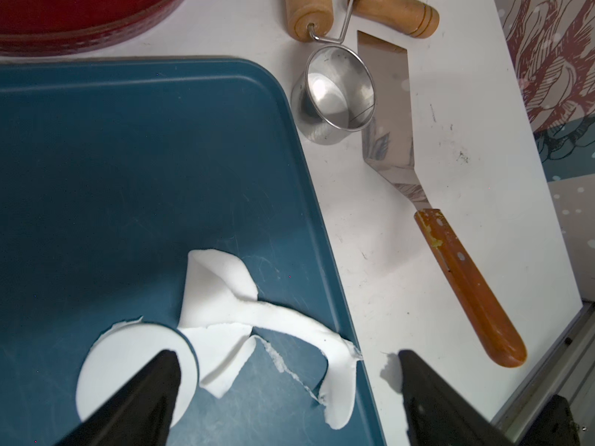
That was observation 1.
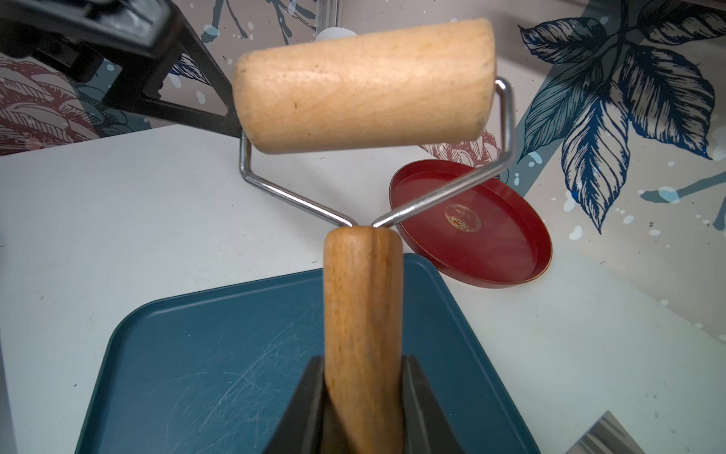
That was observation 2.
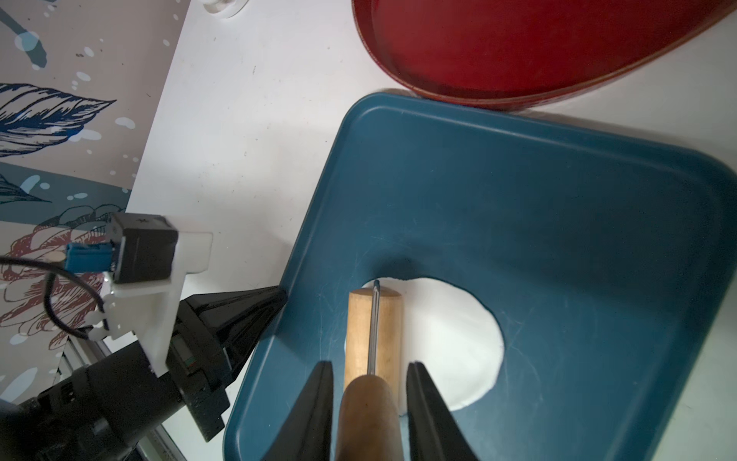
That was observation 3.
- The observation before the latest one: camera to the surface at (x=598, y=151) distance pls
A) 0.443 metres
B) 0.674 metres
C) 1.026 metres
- A
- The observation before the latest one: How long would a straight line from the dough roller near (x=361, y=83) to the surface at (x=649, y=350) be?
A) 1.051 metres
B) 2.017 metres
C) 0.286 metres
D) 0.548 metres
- D
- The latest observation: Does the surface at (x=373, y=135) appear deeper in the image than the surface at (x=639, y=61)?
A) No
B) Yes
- B
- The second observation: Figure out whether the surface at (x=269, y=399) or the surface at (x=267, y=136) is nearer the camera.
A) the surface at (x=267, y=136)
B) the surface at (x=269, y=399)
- A
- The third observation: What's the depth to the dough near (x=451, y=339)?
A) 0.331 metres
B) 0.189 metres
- B
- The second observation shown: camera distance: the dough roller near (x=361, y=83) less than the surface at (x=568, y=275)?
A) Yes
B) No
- A
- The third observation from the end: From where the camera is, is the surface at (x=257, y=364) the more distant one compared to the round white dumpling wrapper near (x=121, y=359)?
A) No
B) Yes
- B
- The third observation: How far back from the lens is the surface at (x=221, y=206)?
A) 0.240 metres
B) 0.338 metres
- B
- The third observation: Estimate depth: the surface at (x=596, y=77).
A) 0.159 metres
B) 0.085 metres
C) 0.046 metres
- A
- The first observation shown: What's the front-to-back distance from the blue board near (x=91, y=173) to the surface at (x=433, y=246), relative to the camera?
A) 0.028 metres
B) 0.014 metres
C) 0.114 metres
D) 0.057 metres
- D
